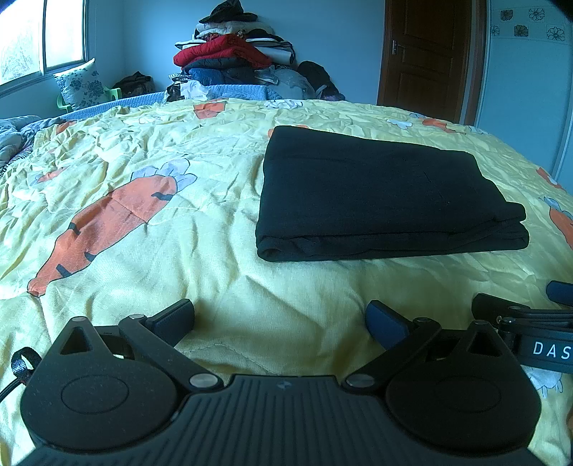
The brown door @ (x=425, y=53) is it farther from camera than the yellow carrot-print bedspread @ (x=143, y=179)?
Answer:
yes
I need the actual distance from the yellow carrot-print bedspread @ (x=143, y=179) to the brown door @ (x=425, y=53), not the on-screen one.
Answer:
104.4 inches
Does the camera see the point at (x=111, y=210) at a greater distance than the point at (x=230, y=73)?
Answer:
no
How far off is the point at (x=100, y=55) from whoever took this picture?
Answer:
65.8 inches
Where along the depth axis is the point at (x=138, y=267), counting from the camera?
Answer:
6.7 inches
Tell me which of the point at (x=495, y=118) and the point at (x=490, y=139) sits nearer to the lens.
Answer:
the point at (x=490, y=139)
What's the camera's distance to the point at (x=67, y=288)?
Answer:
5.6 inches
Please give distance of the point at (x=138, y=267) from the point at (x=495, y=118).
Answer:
62.6 inches
